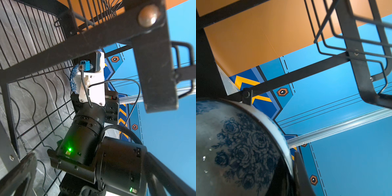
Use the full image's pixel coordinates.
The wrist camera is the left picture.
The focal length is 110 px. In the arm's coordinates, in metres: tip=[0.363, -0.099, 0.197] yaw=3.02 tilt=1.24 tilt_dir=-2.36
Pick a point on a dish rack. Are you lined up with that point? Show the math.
Dish rack: pixel (56, 53)
Where the gripper would land, going straight down: (11, 153)
Gap right in the picture ≈ -0.047 m, ignoring height (the point only appears right of the landing spot because of the viewpoint)
Gap up in the picture ≈ 0.071 m
Picture right, in the arm's axes = (cos(yaw), sin(yaw)) = (cos(3.02), sin(3.02)) = (-0.993, 0.121)
Picture up, in the arm's axes = (-sin(yaw), cos(yaw)) = (-0.121, -0.993)
Move = gap right · picture right + gap up · picture up = -0.047 · (-0.993, 0.121) + 0.071 · (-0.121, -0.993) = (0.038, -0.076) m
Target = tip + move = (0.363, -0.099) + (0.038, -0.076) = (0.401, -0.175) m
Length of the move = √(0.038² + (-0.076)²) = 0.085 m
Lined up (within 0.02 m)? 0.085 ≥ 0.02, so no
